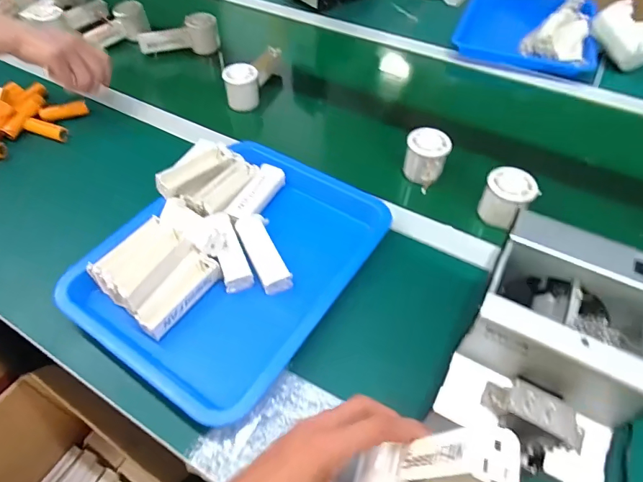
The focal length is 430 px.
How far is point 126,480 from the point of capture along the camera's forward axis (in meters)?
0.920

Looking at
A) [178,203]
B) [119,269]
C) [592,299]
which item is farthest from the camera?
[178,203]

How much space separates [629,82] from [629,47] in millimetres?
78

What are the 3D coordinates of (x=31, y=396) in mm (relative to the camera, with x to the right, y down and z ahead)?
(-531, 284, 755)

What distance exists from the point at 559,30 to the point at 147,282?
34.55 inches

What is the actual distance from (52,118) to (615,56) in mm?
1037

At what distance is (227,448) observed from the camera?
387mm

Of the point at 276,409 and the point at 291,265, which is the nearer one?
the point at 276,409

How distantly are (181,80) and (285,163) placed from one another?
449 mm

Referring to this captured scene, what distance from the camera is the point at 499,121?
3.588 ft

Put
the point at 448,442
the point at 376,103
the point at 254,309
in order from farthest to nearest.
the point at 376,103
the point at 254,309
the point at 448,442

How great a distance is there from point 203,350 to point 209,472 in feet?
0.417

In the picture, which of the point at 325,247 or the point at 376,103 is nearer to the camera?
the point at 325,247

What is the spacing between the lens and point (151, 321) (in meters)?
0.452

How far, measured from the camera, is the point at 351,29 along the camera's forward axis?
3.081 ft

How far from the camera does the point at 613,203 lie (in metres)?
0.618

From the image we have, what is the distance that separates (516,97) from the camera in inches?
41.23

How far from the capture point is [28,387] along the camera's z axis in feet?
2.438

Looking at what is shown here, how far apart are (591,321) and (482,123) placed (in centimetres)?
85.4

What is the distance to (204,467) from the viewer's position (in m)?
0.376

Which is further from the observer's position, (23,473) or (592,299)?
(23,473)

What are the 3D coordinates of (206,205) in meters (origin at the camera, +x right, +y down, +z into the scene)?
(-0.146, -0.045, 0.532)

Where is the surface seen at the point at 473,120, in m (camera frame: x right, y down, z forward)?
(0.396, -0.317, 1.152)
